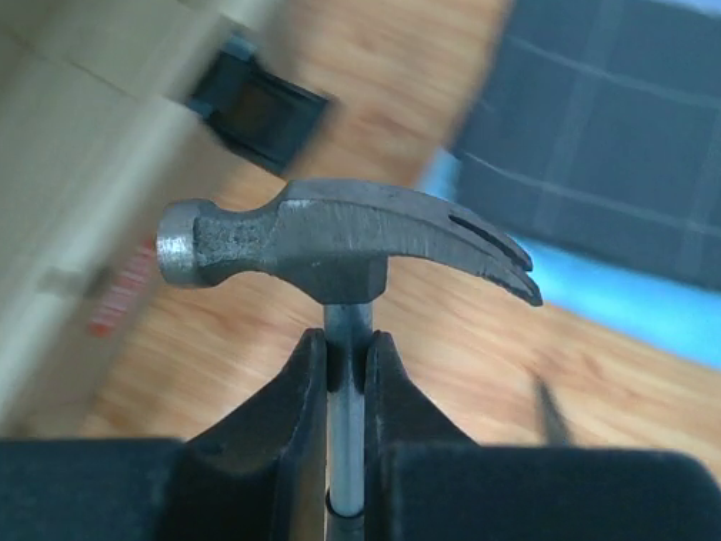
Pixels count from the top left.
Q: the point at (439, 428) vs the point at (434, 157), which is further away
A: The point at (434, 157), it's more distant.
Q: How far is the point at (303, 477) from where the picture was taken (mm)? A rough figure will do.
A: The camera is 71 millimeters from the point at (303, 477).
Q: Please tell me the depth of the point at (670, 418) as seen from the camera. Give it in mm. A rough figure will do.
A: It's roughly 400 millimeters from the lens.
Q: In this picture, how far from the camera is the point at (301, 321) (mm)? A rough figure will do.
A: Estimated at 429 millimeters.
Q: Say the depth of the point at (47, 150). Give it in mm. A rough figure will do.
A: Roughly 455 millimeters from the viewpoint.
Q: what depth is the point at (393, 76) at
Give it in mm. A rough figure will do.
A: 447 millimeters or so.
